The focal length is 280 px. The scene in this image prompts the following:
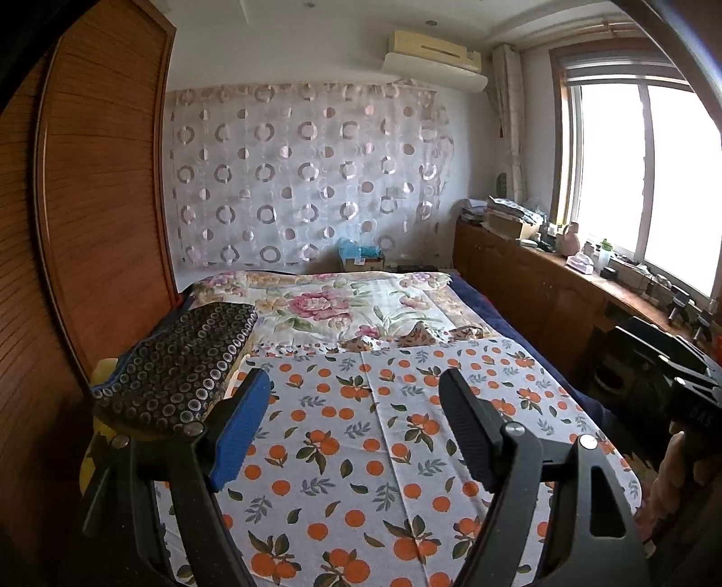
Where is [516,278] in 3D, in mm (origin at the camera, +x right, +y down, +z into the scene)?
(1044, -166, 1574)

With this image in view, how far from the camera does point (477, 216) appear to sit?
6.403 ft

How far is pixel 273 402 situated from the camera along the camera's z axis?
0.37 m

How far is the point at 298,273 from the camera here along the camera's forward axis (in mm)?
2099

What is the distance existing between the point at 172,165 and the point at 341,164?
127.1 centimetres

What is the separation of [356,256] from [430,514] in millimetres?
1818

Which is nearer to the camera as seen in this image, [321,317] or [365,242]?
[321,317]

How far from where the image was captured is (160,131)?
0.79 m

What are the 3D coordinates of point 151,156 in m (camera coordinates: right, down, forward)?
(-0.805, -0.592, 0.782)

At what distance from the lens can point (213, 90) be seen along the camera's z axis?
1.36 metres

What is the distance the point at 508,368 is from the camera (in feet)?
1.46

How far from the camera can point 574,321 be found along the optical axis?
3.765 ft

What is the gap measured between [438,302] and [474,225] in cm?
109.2

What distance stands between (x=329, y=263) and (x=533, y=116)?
6.613 ft

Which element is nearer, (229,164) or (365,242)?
(229,164)

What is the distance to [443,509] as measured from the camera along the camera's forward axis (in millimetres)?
228

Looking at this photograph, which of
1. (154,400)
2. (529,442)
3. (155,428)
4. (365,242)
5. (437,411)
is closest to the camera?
(529,442)

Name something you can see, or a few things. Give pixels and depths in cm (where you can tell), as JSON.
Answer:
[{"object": "low wooden cabinet", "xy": [541, 279], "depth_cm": 136.4}, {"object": "dark ring-patterned garment", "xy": [180, 361]}, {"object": "wooden wardrobe", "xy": [104, 180]}, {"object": "floral bedspread", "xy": [339, 307], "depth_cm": 117.3}]
